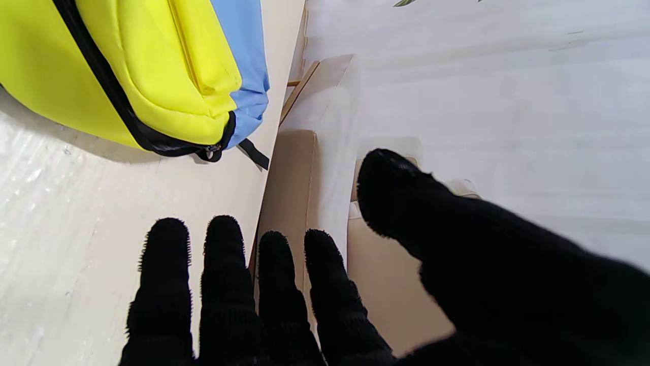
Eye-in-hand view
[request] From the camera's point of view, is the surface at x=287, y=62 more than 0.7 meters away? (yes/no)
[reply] no
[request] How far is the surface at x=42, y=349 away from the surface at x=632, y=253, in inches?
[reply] about 24.7 inches
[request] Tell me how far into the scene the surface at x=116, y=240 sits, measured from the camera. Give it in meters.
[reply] about 0.240 meters
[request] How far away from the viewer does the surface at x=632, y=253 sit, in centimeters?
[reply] about 35.3 centimeters
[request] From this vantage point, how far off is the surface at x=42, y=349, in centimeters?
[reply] about 19.0 centimeters
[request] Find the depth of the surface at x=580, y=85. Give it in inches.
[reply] about 18.5 inches
